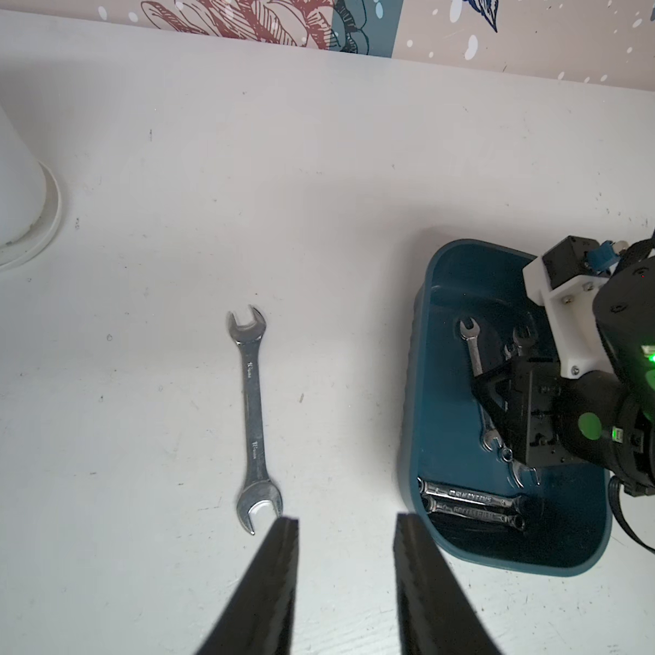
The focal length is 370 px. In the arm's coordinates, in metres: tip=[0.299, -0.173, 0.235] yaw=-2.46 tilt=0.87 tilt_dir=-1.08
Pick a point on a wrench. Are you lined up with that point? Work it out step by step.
Wrench: at (259, 492)
Going straight down, the gripper lands at: (291, 493)
Offset right in the image: about -0.025 m
Offset up in the image: about 0.001 m
Image right, in the arm's axes = (cos(yaw), sin(yaw)) = (cos(-2.46), sin(-2.46)) = (-0.777, -0.630)
Image up, in the arm's axes = (-sin(yaw), cos(yaw)) = (0.630, -0.777)
Move = offset right * image right + offset up * image up = -0.025 * (-0.777, -0.630) + 0.001 * (0.630, -0.777) = (0.020, 0.015) m
New position = tip + move = (0.299, -0.173) + (0.020, 0.015) = (0.319, -0.158) m
Distance to move = sqrt(0.020^2 + 0.015^2) = 0.025 m
Lined up (within 0.02 m)? 0.025 >= 0.02, so no
